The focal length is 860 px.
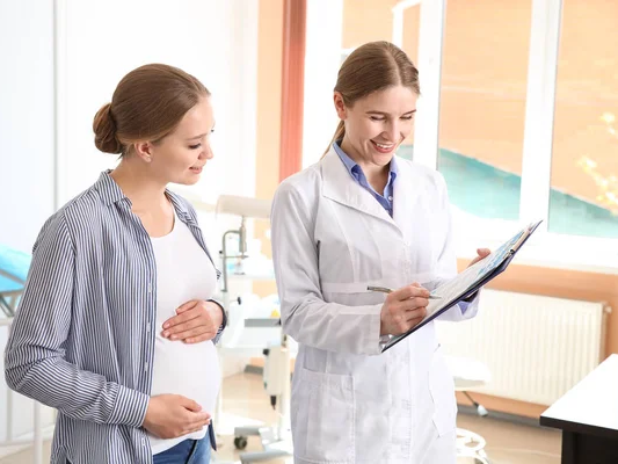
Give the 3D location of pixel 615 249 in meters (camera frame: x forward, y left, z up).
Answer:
(4.09, -1.45, -0.09)

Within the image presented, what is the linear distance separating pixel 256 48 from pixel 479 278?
12.0ft

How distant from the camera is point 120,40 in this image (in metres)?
3.96

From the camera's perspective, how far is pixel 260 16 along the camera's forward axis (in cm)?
475

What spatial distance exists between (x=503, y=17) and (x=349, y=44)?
0.90 meters

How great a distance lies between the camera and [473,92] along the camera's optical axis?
14.5ft

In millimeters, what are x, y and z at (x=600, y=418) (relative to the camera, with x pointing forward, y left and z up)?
(1733, -585, -374)

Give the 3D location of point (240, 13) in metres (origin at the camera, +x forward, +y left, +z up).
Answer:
(4.79, 0.38, 1.22)

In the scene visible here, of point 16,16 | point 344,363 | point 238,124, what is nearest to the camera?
point 344,363

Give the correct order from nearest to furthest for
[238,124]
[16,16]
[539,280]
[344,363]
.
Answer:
[344,363], [16,16], [539,280], [238,124]

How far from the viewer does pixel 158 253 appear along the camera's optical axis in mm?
1431

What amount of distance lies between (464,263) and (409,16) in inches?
52.6

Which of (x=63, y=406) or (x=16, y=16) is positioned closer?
(x=63, y=406)

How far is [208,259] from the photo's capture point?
1.54m

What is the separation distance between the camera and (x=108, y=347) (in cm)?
136

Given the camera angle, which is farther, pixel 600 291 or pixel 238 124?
pixel 238 124

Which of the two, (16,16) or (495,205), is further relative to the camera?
(495,205)

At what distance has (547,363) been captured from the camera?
13.0 ft

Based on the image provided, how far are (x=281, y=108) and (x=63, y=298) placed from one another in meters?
3.49

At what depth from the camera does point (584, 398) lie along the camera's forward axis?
1.86 m

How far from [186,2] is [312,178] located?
9.81ft

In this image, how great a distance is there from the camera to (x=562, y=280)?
13.2 feet

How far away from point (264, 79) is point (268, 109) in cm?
17
